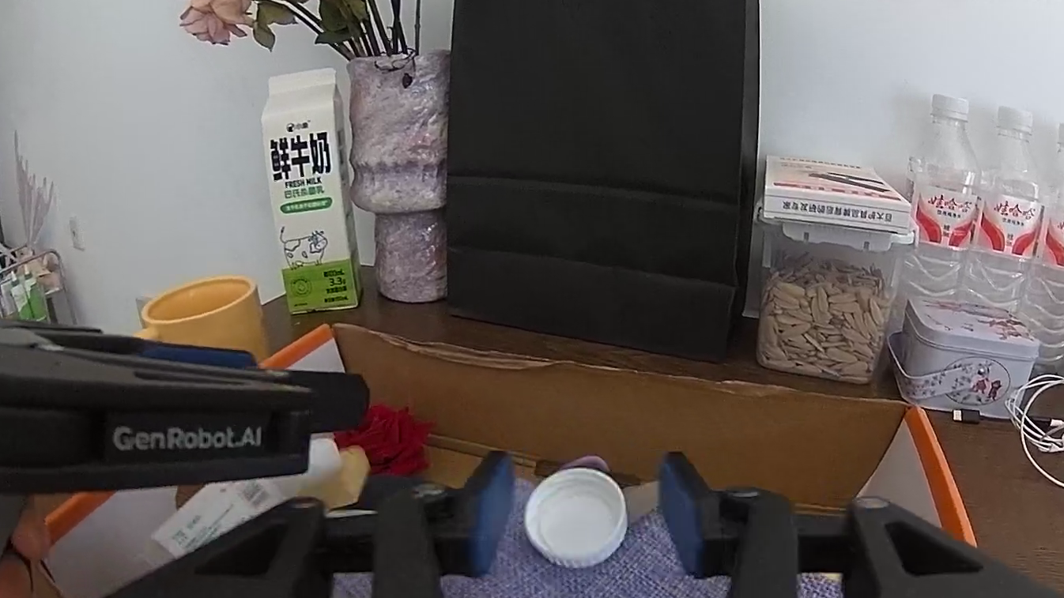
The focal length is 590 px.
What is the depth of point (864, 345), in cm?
40.0
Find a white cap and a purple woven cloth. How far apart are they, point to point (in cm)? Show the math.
White cap: at (575, 513), depth ≈ 16.2 cm
Purple woven cloth: at (641, 584), depth ≈ 15.1 cm
Difference in the image plane ≈ 2.6 cm
Depth difference = 16.2 − 15.1 = 1.1 cm
Distance = √(difference in the image plane² + depth difference²) = √(2.6² + 1.1²) = 2.8 cm
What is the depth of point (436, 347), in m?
0.314
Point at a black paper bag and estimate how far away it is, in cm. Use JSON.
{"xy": [601, 160], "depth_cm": 43.6}
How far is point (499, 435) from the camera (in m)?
0.322
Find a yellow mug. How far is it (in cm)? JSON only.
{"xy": [198, 324], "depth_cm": 33.0}
